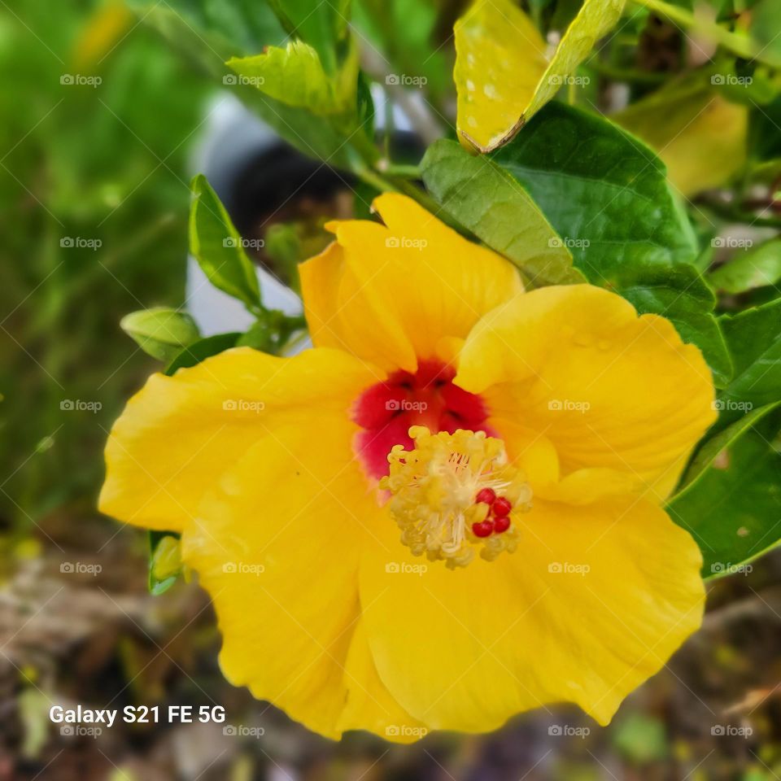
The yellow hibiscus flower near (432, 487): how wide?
118 millimeters
